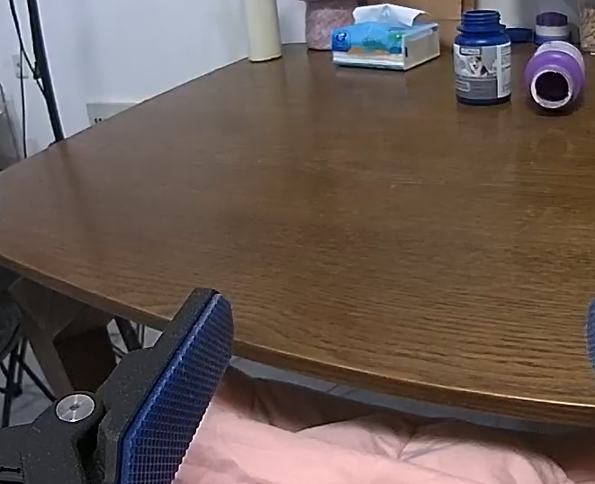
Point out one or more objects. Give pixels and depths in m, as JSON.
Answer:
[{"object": "purple bottle", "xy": [554, 77], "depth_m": 0.477}, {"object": "upright blue jar", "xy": [482, 57], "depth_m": 0.520}, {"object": "tissue box", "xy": [386, 47], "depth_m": 0.721}]

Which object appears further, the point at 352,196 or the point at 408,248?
the point at 352,196

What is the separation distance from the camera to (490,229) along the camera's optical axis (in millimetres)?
338

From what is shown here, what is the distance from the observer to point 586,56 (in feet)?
2.242

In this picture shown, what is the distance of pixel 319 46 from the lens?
0.937 m

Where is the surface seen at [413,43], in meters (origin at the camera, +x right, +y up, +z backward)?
(0.158, 0.274, -0.720)

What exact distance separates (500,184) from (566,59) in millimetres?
186

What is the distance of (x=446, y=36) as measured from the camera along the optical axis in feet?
2.635

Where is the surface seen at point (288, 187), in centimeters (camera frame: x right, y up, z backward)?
(-0.7, 4.3, -44.5)

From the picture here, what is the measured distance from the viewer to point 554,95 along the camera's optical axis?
0.485 m

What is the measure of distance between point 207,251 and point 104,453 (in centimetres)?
30.0

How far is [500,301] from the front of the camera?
10.79 inches

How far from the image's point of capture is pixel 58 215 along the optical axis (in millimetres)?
465

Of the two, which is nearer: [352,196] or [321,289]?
[321,289]

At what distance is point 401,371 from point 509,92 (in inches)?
16.24

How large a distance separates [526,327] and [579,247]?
83 mm

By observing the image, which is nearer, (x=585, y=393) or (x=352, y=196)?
(x=585, y=393)

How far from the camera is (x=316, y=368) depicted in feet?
0.876
